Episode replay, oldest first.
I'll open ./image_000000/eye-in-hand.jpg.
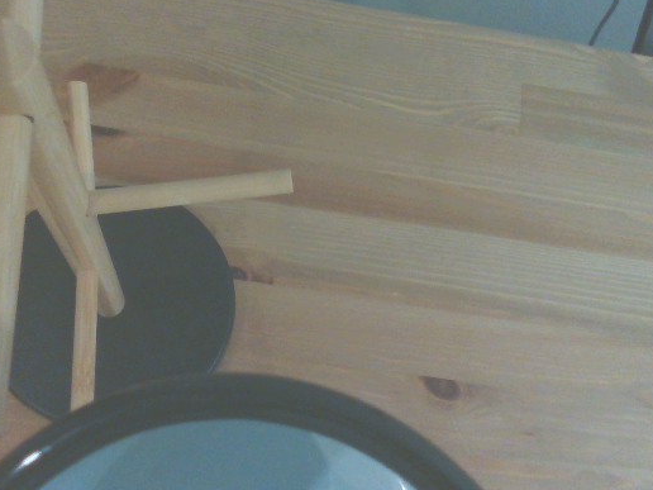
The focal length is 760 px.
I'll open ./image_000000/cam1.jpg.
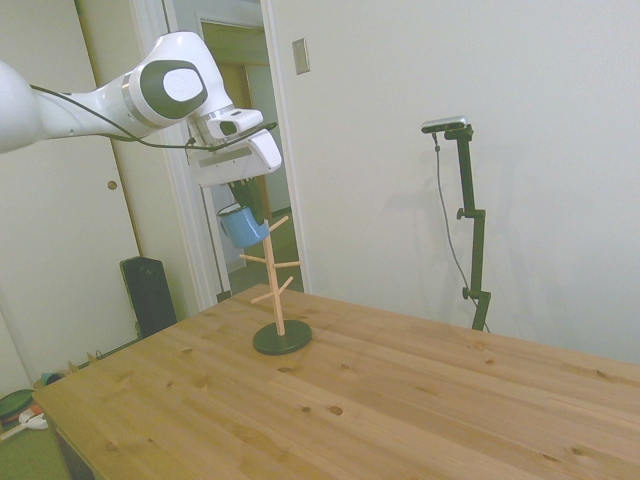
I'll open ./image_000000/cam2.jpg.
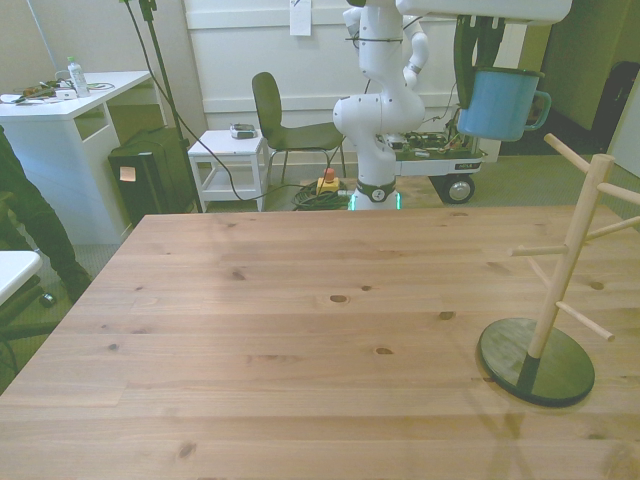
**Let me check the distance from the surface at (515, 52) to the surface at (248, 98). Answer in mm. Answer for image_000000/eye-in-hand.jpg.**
211 millimeters

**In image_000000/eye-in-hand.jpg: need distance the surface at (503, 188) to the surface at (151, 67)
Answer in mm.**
269 millimeters

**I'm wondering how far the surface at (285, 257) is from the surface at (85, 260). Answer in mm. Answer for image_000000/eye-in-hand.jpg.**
196 millimeters

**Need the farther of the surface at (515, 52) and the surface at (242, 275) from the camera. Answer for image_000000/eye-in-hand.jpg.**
The surface at (515, 52)

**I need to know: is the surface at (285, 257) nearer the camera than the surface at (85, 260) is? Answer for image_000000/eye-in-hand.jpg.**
No

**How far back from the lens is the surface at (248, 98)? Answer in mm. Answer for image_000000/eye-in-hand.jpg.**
552 millimeters

